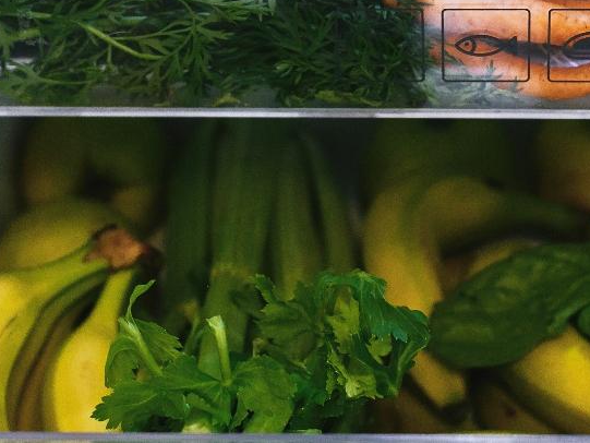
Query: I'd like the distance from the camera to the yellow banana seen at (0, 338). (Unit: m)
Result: around 0.690 metres
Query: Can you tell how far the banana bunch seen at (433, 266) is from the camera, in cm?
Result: around 75.2 centimetres
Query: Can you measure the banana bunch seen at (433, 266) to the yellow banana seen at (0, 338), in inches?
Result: around 7.0 inches
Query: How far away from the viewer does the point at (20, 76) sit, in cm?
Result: around 66.2 centimetres
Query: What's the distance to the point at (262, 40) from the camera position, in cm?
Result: around 65.9 centimetres
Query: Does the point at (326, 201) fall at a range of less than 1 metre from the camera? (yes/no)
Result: yes
